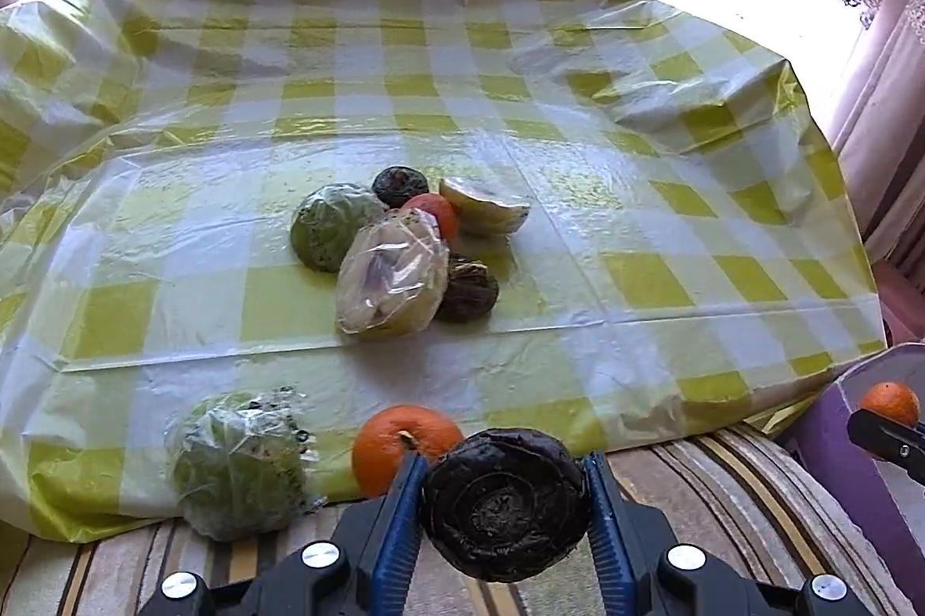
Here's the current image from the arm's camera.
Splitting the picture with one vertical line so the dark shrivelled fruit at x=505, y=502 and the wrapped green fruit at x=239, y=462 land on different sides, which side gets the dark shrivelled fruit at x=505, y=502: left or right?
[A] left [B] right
B
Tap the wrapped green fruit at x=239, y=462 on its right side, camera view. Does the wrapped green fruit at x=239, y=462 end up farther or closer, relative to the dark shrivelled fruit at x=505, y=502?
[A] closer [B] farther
B
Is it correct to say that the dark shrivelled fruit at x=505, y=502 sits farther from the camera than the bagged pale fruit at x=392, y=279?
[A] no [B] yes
A
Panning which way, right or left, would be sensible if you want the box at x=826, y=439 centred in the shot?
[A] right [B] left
A
